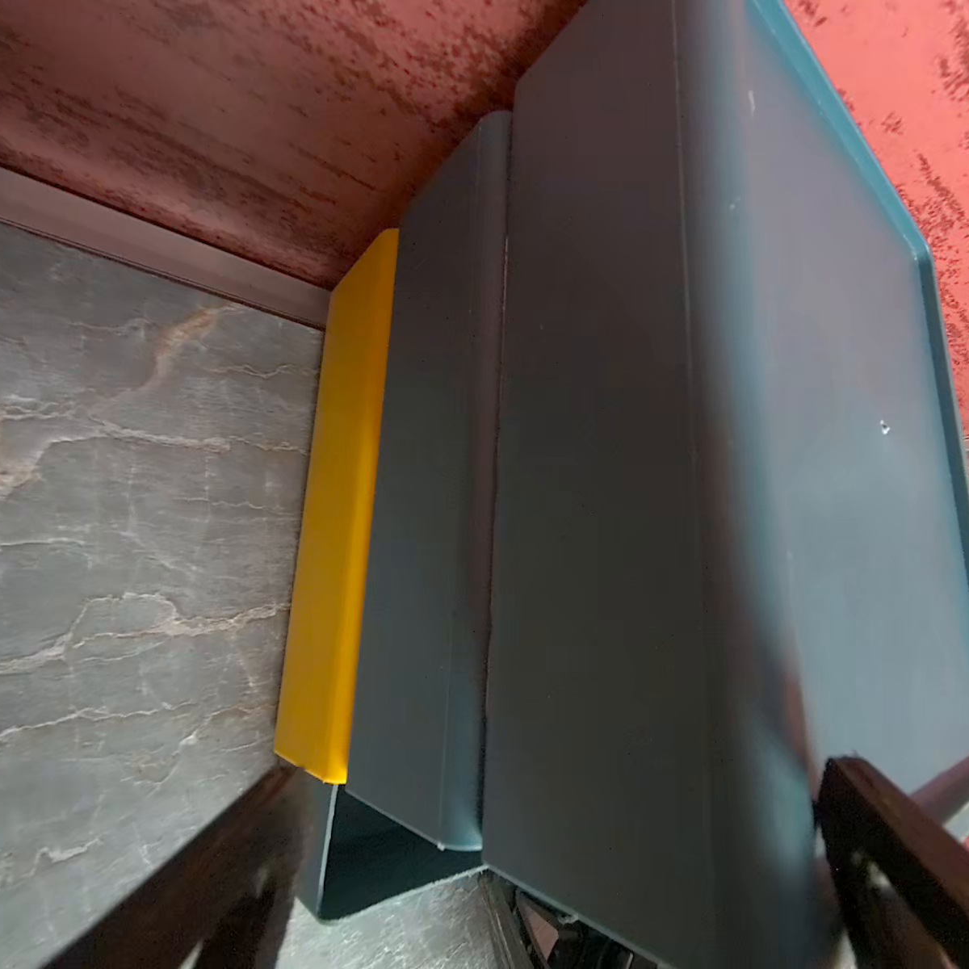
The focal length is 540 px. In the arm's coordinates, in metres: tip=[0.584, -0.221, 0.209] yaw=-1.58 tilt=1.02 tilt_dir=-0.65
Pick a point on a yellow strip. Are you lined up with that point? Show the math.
Yellow strip: at (342, 455)
Going straight down, the gripper lands at: (246, 710)
Gap right in the image ≈ 0.007 m
Gap up in the image ≈ 0.093 m
Image right, in the arm's axes = (cos(yaw), sin(yaw)) = (cos(-1.58), sin(-1.58)) = (-0.009, -1.000)
Image up, in the arm's axes = (-sin(yaw), cos(yaw)) = (1.000, -0.009)
Move = gap right · image right + gap up · image up = 0.007 · (-0.009, -1.000) + 0.093 · (1.000, -0.009) = (0.093, -0.008) m
Target = tip + move = (0.584, -0.221) + (0.093, -0.008) = (0.677, -0.229) m
Distance to move = √(0.093² + (-0.008)²) = 0.093 m
Lined up (within 0.02 m)? 0.093 ≥ 0.02, so no
